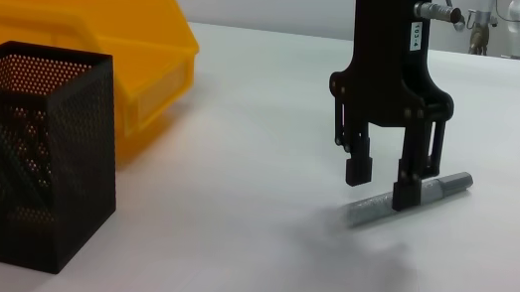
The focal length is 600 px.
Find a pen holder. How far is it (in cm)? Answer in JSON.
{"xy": [34, 163], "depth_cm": 32.3}
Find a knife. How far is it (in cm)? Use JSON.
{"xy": [438, 187], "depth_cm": 44.6}
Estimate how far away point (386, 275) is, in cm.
36.3
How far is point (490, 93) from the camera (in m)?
0.67
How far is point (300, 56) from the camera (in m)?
0.75
